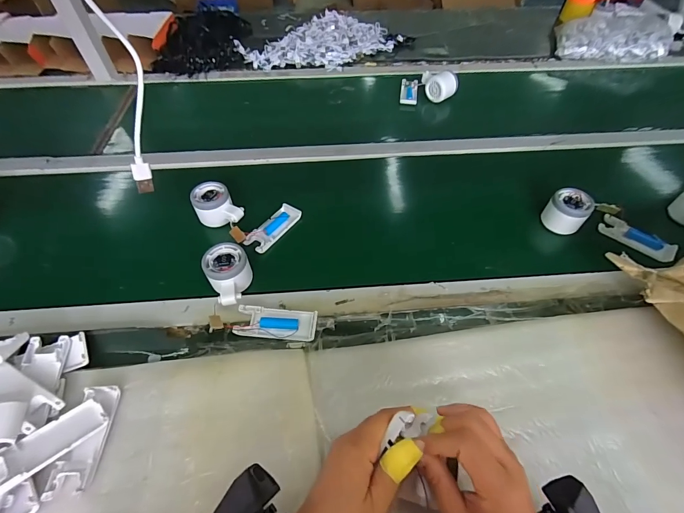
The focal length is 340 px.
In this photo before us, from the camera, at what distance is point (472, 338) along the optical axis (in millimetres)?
430

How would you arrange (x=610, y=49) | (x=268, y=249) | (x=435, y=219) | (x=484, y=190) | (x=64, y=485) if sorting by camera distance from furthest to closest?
(x=610, y=49), (x=435, y=219), (x=484, y=190), (x=268, y=249), (x=64, y=485)

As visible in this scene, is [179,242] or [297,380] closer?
[297,380]

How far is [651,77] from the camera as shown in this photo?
3.022 feet

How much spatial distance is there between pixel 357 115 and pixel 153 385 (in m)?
0.707

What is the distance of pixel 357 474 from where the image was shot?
0.812 ft

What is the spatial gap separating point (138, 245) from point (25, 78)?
627 millimetres

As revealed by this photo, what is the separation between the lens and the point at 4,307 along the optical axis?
532mm

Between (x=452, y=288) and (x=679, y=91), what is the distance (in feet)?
4.282

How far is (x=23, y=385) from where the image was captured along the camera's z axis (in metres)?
0.367

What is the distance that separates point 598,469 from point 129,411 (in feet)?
1.646

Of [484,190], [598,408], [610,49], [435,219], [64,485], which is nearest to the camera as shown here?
[64,485]

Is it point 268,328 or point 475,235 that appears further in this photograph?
point 475,235

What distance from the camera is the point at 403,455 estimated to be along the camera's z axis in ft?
0.821

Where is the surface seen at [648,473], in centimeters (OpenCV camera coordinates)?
(31.2, 22.1, 34.4)

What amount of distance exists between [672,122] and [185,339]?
1692mm

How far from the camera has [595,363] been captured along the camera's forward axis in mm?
404

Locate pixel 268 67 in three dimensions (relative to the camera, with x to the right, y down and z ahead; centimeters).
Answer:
(-19.5, -50.3, 89.7)

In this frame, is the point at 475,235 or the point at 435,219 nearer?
the point at 475,235

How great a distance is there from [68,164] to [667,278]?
972 mm

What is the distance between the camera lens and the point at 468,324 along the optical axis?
1.473 ft

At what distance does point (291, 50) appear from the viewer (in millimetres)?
891

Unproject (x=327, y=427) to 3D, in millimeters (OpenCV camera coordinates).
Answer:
(-16, 185, 365)
